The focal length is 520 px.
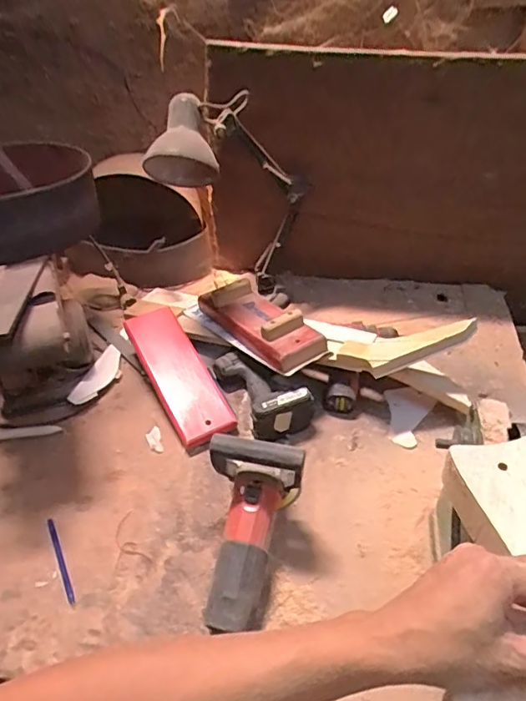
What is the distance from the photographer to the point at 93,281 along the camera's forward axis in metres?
1.21

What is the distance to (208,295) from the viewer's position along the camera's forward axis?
3.408 ft

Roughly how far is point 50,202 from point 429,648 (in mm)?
729

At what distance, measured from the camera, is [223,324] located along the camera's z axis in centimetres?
101.6

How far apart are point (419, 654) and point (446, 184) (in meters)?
0.88

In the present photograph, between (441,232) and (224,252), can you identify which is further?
(224,252)

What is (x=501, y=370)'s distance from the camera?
976mm

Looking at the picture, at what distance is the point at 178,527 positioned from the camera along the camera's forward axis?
761 mm

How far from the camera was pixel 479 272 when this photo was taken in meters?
1.16

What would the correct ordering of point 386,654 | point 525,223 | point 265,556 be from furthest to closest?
point 525,223
point 265,556
point 386,654

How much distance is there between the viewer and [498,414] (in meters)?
0.57

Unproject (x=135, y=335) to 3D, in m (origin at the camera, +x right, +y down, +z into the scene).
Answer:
(-0.237, -0.029, 0.973)

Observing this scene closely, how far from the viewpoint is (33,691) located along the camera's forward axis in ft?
0.96

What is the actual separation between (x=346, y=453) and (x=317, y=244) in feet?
1.60

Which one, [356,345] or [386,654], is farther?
[356,345]

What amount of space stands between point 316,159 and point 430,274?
40.0 centimetres

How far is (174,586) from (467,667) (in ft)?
1.54

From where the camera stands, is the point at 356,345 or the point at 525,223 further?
the point at 525,223

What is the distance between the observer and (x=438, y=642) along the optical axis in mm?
325

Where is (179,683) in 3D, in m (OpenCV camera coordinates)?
(-0.049, 0.195, 0.307)

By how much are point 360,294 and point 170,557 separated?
71.0cm

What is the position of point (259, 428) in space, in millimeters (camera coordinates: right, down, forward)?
(-6, 125, 836)

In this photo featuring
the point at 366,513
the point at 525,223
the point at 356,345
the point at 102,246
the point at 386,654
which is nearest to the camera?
the point at 386,654
